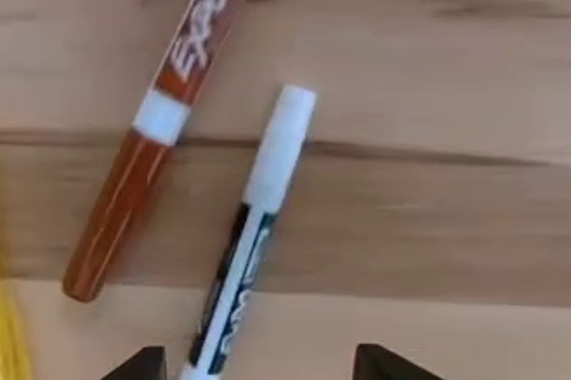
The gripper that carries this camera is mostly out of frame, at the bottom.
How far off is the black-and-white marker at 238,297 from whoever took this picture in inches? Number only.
6
